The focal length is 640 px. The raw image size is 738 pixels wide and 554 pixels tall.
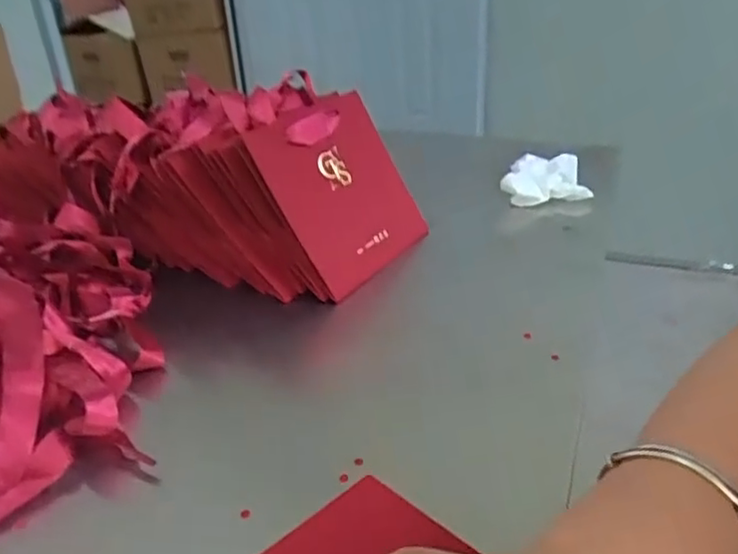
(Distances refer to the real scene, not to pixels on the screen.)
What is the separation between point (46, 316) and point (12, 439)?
0.086 m

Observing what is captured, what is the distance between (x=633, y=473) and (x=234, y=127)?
377 mm

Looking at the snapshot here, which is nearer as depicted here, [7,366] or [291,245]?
[7,366]

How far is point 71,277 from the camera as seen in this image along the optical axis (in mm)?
473

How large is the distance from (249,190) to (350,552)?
0.894ft

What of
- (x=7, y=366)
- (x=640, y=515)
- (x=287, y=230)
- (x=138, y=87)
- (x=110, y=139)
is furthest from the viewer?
(x=138, y=87)

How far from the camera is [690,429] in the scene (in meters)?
0.249

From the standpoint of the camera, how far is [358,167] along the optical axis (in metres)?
0.540

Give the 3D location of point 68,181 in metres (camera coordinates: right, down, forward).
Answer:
(-0.264, -0.084, 0.560)

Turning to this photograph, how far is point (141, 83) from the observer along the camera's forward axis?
2343 millimetres

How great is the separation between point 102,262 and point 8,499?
0.216 meters

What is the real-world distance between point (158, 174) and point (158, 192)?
0.017 metres

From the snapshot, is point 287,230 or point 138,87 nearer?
point 287,230

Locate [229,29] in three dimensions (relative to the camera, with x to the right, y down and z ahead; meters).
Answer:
(-0.434, -0.767, 1.984)

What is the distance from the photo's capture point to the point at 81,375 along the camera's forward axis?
1.159 feet

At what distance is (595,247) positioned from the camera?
0.628 metres

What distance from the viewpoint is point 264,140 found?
45.8 cm

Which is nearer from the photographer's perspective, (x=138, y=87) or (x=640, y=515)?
(x=640, y=515)

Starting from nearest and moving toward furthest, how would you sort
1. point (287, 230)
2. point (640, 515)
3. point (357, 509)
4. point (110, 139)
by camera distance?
point (640, 515) < point (357, 509) < point (287, 230) < point (110, 139)

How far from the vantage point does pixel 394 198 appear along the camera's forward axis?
1.835ft

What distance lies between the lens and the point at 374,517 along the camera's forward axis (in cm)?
30.2

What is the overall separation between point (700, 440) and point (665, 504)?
0.034 m

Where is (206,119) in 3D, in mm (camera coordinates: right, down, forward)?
(-129, -125, 507)
